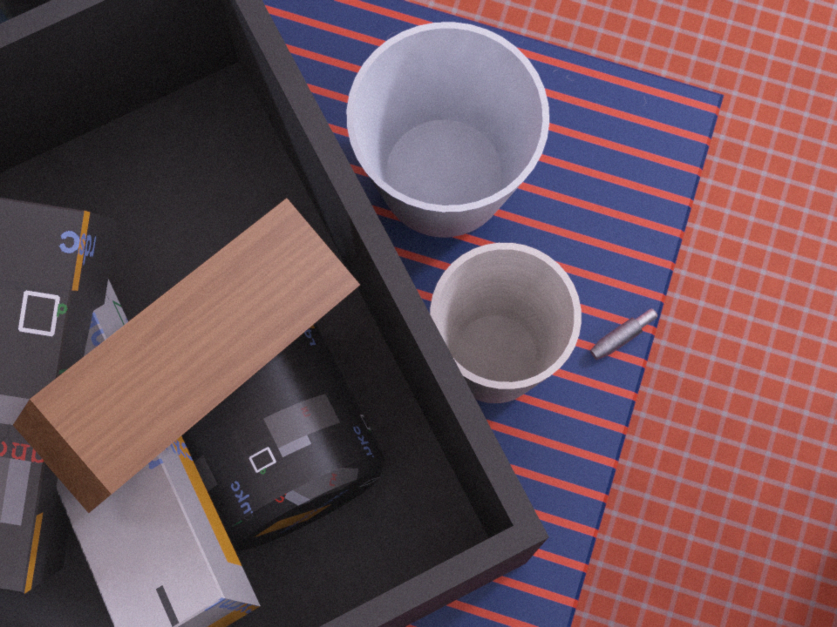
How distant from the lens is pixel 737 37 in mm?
1538

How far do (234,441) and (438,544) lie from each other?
0.125 meters

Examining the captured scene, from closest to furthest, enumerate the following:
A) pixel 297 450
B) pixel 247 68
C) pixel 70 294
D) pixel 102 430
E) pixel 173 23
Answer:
pixel 102 430 → pixel 70 294 → pixel 297 450 → pixel 173 23 → pixel 247 68

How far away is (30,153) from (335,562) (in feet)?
0.829

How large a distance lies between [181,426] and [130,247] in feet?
0.645

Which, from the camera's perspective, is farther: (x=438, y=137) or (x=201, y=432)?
(x=438, y=137)

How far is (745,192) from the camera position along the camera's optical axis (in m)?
1.498

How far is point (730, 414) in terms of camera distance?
144.3cm

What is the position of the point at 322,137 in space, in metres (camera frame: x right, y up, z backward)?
(-0.041, 0.074, -0.640)

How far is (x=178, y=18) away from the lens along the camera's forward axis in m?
0.702

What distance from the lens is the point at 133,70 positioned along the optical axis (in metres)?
0.727

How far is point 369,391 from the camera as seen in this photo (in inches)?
28.85

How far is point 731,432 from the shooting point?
143.8cm

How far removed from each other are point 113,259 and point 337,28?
166 mm

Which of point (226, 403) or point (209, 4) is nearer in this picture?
point (226, 403)

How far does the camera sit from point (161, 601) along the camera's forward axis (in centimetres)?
59.9

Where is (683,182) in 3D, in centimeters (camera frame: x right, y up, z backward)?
(13.3, 6.6, -76.3)
